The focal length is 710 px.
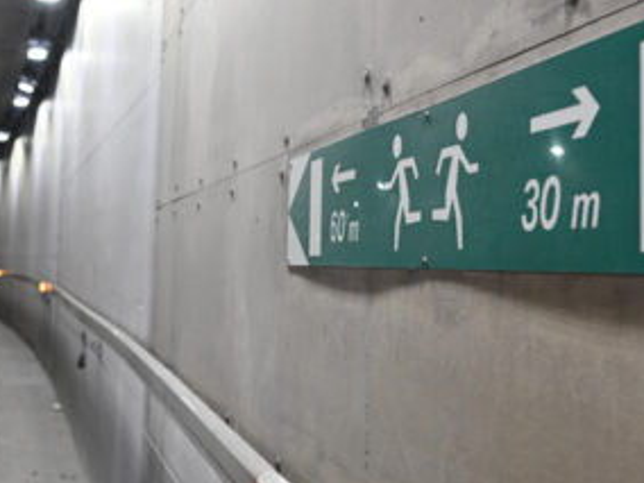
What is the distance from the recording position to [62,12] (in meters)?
10.2

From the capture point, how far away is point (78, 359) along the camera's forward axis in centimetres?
702

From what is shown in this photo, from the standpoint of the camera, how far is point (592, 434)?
3.83ft

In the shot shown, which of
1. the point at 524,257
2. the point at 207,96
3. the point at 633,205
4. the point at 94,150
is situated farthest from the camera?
the point at 94,150

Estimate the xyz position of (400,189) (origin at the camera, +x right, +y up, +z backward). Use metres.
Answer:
(0.17, 0.12, -1.66)

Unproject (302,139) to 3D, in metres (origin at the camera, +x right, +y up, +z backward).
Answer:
(-0.07, 0.32, -2.26)

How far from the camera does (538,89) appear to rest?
1291 mm

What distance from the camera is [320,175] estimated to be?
6.84 feet

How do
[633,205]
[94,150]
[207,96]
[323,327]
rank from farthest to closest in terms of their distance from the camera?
1. [94,150]
2. [207,96]
3. [323,327]
4. [633,205]

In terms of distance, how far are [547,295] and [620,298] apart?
0.50ft

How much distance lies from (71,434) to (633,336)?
23.8 feet

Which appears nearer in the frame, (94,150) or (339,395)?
(339,395)

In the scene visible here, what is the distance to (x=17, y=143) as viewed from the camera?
16648mm

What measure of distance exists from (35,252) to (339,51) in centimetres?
1136

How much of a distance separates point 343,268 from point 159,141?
275cm

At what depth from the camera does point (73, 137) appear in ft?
29.0

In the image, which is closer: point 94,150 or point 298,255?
point 298,255

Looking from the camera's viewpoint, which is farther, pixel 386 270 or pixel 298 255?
pixel 298 255

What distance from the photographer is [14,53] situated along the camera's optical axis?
12371 mm

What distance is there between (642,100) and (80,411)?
21.9 feet

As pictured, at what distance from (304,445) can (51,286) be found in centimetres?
833

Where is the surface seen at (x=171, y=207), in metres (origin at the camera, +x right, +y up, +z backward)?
(-0.87, 0.19, -3.98)

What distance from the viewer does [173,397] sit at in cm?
331
